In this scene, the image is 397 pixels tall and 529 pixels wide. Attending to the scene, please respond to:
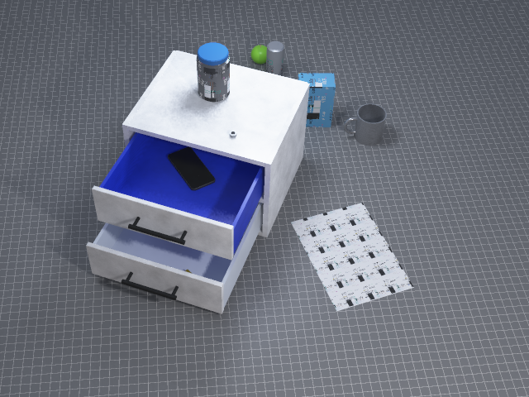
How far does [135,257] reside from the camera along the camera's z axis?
1.832 meters

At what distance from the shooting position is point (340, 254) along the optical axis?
2.016 meters

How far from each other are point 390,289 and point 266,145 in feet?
1.537

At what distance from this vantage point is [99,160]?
2215mm

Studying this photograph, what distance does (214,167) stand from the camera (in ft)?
6.584

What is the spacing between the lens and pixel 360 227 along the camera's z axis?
6.815 feet

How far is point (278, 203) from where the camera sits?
2067 mm

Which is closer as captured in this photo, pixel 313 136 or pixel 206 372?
pixel 206 372

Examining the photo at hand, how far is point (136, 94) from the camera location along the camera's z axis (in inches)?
94.64

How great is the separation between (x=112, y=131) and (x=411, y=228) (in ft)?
2.947

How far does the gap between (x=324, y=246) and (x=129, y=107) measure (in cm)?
76.2

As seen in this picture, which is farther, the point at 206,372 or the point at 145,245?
the point at 145,245

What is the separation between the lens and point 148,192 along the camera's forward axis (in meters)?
1.944

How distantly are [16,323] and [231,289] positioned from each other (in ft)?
1.673

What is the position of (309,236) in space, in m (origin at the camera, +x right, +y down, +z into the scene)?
(0.117, 0.100, 2.052)

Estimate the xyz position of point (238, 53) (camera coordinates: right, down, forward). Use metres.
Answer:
(-0.084, -0.469, 2.553)

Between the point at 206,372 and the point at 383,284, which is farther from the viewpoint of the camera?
the point at 383,284
